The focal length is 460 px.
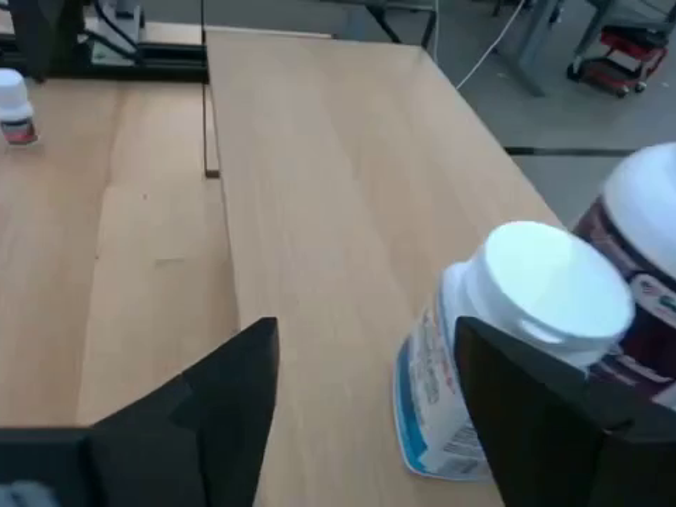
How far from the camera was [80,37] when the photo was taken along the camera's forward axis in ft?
1.79

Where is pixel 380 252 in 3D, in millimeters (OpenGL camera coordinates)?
(21, 0, -228)

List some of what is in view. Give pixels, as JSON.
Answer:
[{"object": "smaller bottle", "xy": [454, 380]}]

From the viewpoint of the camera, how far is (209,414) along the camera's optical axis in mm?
61

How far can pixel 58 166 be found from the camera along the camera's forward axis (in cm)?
43.4

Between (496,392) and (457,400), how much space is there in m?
0.05

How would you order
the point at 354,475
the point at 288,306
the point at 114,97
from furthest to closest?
the point at 114,97
the point at 288,306
the point at 354,475

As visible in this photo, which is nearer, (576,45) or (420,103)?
(420,103)

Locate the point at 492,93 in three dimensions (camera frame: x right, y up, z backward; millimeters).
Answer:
(904, 939, -2703)

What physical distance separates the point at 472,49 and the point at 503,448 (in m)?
3.40

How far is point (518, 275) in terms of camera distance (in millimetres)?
115

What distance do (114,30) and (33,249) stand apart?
34.5 cm

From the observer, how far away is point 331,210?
0.24 m

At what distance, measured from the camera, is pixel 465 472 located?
0.496 feet

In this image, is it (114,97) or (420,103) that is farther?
(114,97)

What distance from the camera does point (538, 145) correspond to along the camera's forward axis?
2.38 metres

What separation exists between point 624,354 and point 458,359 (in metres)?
0.07

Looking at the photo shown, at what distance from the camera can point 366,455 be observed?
156 mm
